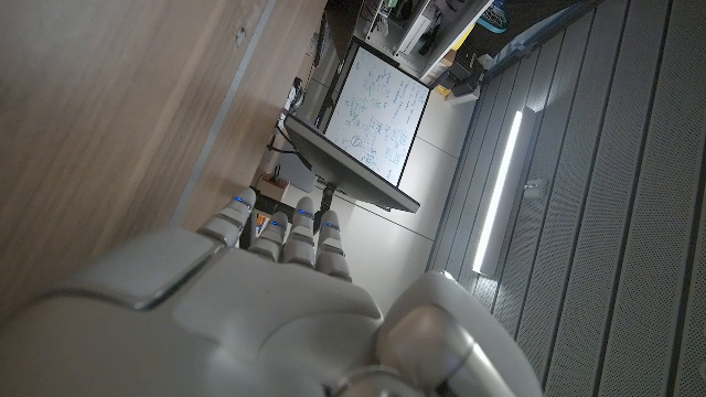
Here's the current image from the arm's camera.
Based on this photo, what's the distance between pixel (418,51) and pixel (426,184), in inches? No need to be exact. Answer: 49 in
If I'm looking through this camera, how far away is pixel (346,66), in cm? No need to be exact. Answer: 220 cm
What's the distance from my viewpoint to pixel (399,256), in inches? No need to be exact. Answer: 96 in
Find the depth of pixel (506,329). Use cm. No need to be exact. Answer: 152 cm
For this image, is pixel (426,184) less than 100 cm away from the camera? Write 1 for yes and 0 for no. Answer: 0
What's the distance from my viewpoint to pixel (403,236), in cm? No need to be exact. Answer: 246 cm
